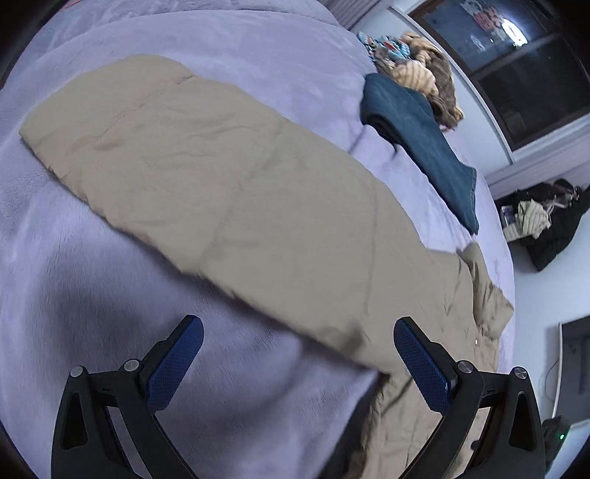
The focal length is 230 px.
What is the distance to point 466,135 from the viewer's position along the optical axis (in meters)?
1.28

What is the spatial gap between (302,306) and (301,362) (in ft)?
0.17

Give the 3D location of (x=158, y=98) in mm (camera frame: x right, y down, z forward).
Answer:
(-102, -114, 117)

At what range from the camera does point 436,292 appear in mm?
236

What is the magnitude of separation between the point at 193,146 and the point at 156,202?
0.149ft

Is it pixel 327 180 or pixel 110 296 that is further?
pixel 327 180

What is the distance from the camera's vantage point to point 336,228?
153 mm

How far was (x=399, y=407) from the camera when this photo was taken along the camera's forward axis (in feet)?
0.53

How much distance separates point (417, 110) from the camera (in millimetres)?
401

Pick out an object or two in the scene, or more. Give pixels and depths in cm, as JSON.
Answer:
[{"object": "jacket", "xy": [236, 192], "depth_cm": 12.2}]

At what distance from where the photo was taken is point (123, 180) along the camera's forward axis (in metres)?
0.09

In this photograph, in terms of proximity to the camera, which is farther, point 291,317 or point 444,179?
point 444,179

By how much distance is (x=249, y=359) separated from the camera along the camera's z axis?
124mm

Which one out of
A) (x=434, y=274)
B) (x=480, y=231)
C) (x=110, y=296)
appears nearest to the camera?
(x=110, y=296)

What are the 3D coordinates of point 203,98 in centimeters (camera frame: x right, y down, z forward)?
(-7.3, -12.0, 13.7)

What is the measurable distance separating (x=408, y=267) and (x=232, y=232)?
16.5 centimetres

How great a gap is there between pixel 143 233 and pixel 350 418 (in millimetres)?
206

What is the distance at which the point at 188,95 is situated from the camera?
13.1cm
